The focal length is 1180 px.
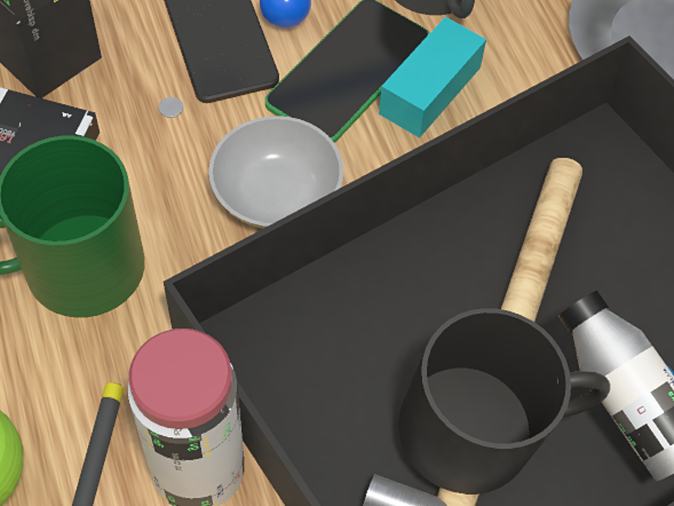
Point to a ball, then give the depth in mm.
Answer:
(285, 1), 957 mm

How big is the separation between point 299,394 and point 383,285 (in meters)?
0.107

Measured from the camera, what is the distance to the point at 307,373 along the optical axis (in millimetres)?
824

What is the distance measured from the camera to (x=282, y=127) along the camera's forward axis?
2.979ft

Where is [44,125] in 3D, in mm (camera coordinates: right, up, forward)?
(-224, 98, 899)

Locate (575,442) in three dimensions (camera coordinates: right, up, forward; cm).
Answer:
(16.2, -12.9, 80.5)

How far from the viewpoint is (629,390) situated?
2.431 feet

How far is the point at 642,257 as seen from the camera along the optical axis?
2.898ft

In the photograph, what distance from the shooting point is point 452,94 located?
94.9 cm

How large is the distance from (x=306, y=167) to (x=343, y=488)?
259 millimetres

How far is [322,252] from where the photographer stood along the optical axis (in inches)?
34.20

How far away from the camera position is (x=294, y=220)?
80.7 centimetres

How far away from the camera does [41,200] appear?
0.847 metres

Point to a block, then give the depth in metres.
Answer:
(431,77), 0.924 metres

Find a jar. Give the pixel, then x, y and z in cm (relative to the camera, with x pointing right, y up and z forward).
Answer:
(188, 418), at (-8.2, -9.1, 64.5)

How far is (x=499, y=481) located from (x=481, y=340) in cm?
8.9

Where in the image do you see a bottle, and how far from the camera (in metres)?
(639, 388), 0.739 metres
